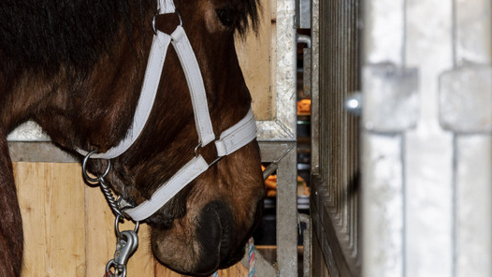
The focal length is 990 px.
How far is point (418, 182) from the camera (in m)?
1.003
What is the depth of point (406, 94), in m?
0.995
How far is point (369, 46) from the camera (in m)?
1.004
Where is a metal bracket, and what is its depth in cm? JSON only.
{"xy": [389, 98], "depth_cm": 99.7}
